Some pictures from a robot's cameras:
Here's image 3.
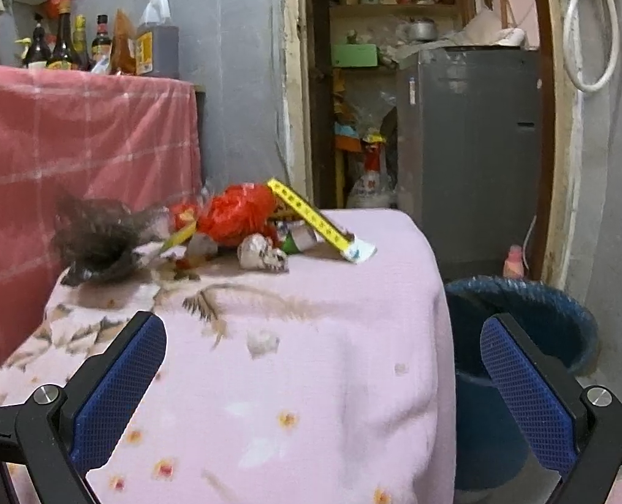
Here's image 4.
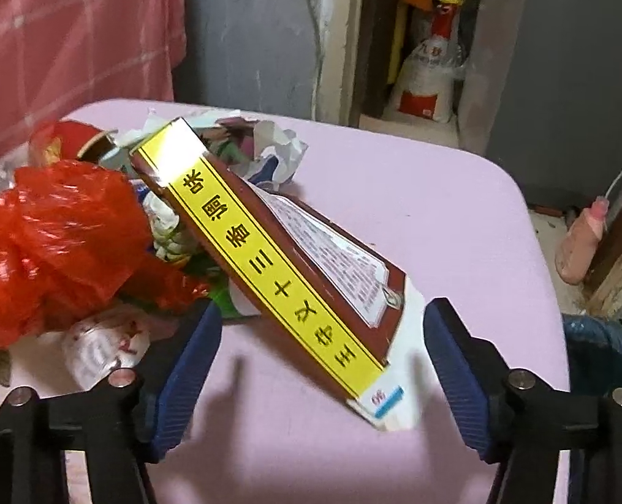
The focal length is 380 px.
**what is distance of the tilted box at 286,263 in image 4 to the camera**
Approximately 4.9 inches.

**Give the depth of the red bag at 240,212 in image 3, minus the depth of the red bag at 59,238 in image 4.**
11.3 inches.

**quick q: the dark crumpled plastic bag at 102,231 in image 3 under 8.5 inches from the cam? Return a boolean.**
False

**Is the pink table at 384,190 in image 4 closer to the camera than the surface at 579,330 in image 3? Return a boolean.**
True

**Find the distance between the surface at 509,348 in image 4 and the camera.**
Approximately 6.3 inches.

